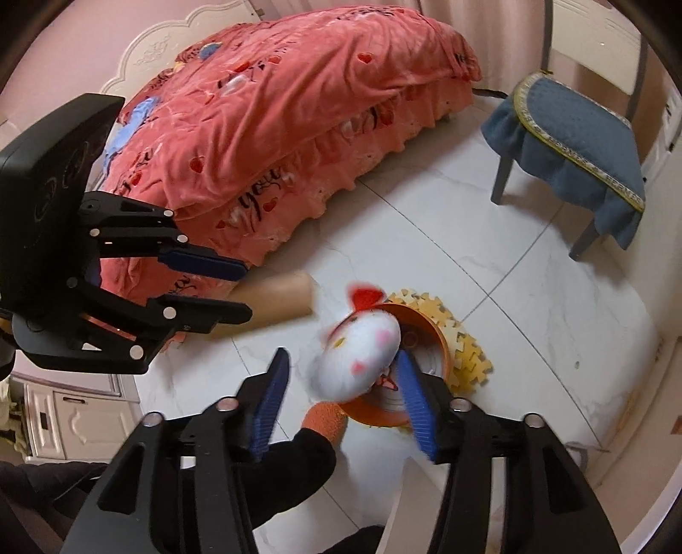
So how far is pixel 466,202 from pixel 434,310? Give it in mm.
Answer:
about 420 mm
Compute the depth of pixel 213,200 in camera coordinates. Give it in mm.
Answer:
about 587 mm
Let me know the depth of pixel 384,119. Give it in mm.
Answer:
about 689 mm
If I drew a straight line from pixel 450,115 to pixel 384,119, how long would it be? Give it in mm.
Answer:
about 539 mm
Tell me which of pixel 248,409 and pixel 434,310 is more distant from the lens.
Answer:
pixel 434,310
